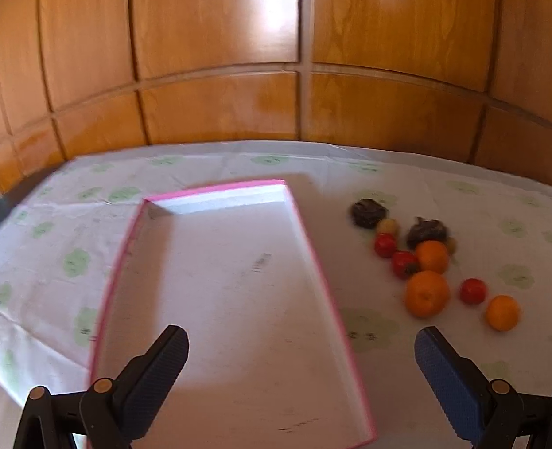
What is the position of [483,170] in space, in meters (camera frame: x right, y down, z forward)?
(0.442, -0.129, 0.455)

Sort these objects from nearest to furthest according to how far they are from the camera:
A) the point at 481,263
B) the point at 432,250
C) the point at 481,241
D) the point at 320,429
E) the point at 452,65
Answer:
the point at 320,429 < the point at 432,250 < the point at 481,263 < the point at 481,241 < the point at 452,65

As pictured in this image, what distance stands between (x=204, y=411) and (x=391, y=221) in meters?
0.266

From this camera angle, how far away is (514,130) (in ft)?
1.338

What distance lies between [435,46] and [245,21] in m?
0.363

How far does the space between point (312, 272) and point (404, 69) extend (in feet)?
1.442

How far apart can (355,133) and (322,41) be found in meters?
0.202

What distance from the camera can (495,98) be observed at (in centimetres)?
38.6

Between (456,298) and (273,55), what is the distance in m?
0.500

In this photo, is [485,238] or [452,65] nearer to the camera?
[485,238]

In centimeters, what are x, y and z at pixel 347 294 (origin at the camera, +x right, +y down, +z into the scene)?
(6.5, 6.4, 23.7)

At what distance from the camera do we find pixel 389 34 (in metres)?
0.382

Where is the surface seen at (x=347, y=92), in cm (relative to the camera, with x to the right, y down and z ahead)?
(13.4, -26.0, 47.3)

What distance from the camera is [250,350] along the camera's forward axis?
7.56 inches

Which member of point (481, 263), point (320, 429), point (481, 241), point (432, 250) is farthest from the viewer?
point (481, 241)

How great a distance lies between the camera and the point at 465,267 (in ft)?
0.830

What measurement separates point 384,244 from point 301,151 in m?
0.281

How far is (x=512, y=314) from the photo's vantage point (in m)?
0.168

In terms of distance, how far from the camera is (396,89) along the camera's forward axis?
447mm

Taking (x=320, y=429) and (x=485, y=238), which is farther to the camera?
(x=485, y=238)

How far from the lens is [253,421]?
0.147 metres

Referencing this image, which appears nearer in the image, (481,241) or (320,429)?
(320,429)

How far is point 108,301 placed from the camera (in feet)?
0.653
